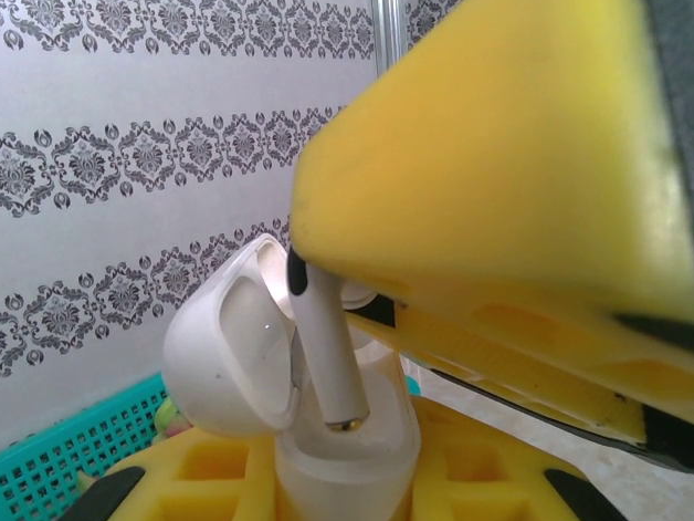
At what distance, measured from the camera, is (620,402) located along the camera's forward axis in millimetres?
71

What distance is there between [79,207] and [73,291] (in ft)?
0.264

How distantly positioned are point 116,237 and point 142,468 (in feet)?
1.396

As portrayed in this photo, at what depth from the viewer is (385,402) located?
6.9 cm

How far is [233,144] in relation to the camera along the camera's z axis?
0.516 metres

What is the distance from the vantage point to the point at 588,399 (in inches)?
2.82

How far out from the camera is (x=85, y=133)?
402mm

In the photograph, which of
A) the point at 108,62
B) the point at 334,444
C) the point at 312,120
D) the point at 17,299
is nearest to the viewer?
the point at 334,444

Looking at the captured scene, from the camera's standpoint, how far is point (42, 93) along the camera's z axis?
374mm

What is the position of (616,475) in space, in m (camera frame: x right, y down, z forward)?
(0.255, 0.203, 0.410)

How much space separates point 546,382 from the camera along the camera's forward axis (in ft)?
0.237

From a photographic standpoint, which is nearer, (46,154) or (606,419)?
(606,419)

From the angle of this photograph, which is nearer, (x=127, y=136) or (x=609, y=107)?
(x=609, y=107)

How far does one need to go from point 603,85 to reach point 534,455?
0.054 m

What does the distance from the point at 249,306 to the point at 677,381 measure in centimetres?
5.2

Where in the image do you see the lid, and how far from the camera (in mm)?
[231,348], 53 mm

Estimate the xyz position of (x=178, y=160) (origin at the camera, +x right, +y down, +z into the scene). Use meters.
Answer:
(-0.183, -0.108, 0.469)

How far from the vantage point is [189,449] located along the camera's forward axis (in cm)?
6.6

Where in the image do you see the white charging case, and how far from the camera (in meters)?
(349,470), 0.056 meters
